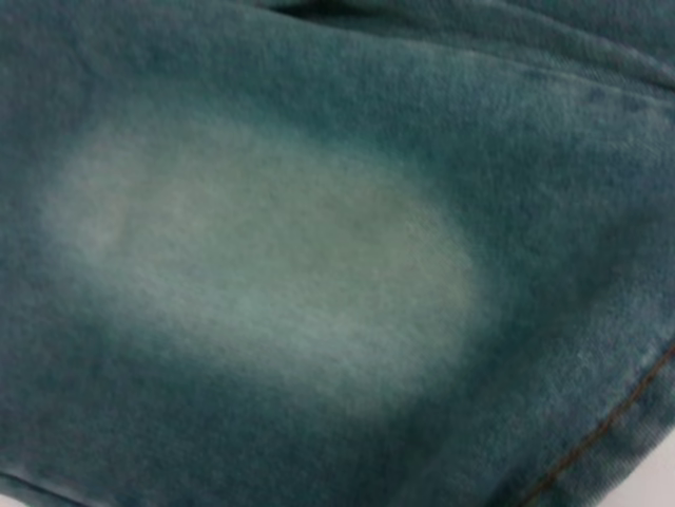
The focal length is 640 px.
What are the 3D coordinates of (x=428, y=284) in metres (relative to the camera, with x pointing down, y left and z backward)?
(0.010, -0.028, -0.215)

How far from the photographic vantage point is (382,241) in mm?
223

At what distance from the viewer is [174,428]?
0.221 meters

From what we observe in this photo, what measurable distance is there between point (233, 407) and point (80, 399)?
5.8cm

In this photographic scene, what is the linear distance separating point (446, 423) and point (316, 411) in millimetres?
42

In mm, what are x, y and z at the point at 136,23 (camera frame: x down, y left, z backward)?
(-86, 77, -239)

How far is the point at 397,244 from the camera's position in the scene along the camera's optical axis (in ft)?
0.725

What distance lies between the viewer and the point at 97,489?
22.1 centimetres

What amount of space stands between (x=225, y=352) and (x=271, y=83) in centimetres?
9.7

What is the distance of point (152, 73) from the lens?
0.247m

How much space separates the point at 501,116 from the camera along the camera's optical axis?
20.9 cm

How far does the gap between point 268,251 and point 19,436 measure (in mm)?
112

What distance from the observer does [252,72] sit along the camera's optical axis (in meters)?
0.231

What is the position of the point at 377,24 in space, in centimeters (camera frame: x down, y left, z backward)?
(-8.0, -1.1, -22.4)

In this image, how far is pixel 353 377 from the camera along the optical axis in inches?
8.35

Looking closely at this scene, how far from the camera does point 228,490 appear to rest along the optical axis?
0.691ft

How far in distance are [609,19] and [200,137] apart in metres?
0.148

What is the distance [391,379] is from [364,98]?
0.315 ft
